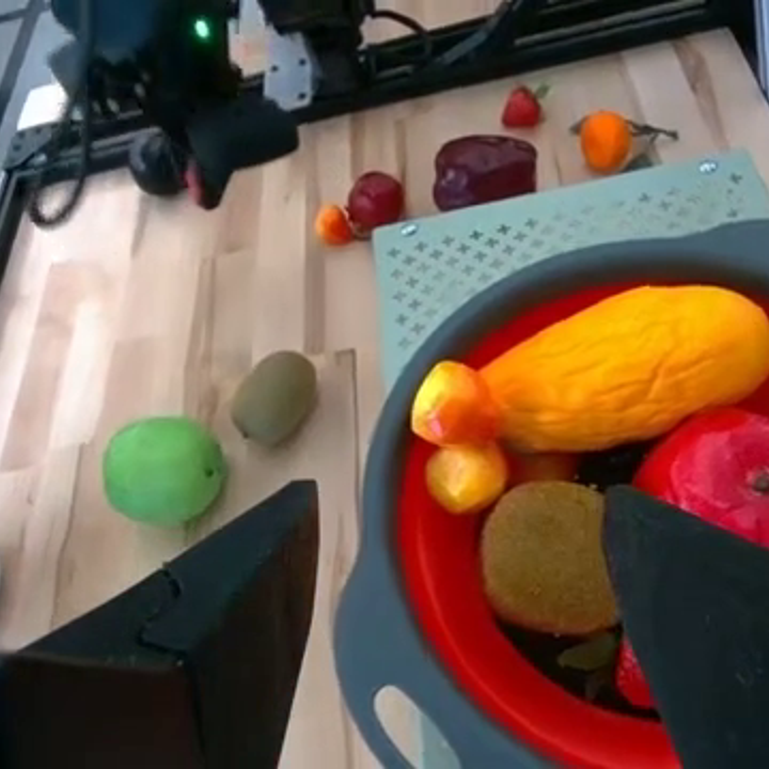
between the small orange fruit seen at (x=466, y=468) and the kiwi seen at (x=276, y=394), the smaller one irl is the small orange fruit.
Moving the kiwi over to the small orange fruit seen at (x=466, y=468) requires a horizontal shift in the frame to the right.
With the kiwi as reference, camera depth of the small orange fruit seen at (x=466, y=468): closer.
